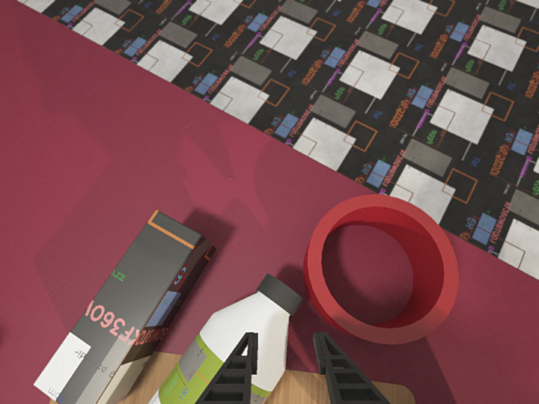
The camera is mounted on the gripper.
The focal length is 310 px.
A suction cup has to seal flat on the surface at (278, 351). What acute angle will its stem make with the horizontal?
33°
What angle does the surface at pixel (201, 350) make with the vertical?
49°
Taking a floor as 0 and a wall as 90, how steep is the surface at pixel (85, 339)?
0°
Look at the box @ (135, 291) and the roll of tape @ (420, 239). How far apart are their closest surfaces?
7.0 cm
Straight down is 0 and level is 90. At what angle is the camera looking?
19°
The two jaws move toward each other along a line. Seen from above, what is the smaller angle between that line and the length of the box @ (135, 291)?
61°
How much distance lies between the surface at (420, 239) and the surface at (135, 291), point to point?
19.2 cm
